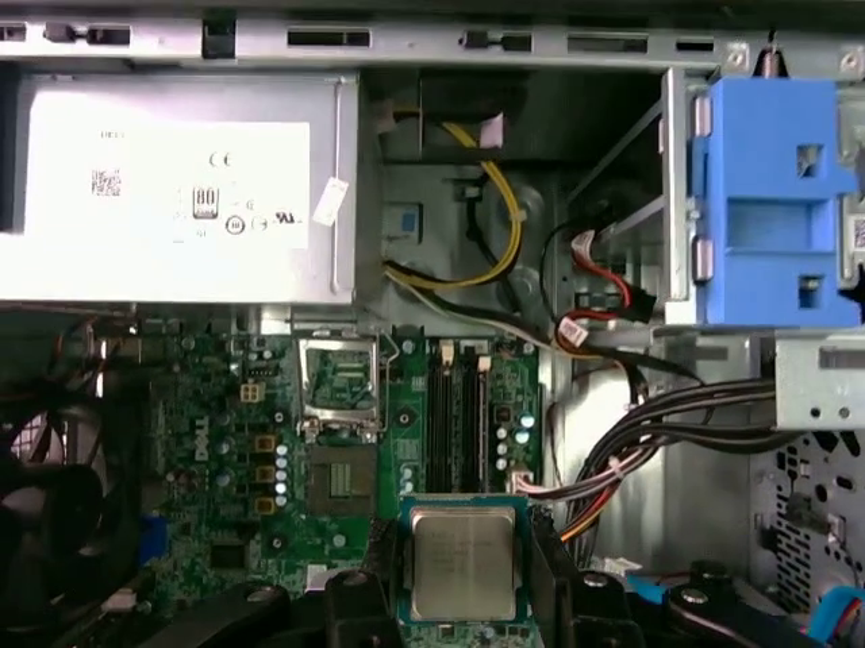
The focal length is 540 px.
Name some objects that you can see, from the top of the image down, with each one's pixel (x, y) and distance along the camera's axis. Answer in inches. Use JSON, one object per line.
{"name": "yellow cable", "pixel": [489, 168], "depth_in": 9.8}
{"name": "blue plastic drive caddy", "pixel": [769, 182], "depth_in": 6.7}
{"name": "black cable bundle", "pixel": [645, 429], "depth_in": 10.2}
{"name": "black RAM module", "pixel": [438, 450], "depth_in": 12.4}
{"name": "green motherboard", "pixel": [270, 458], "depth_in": 12.5}
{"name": "black RAM module", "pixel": [469, 462], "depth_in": 12.3}
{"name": "black cooling fan", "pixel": [69, 510], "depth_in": 8.5}

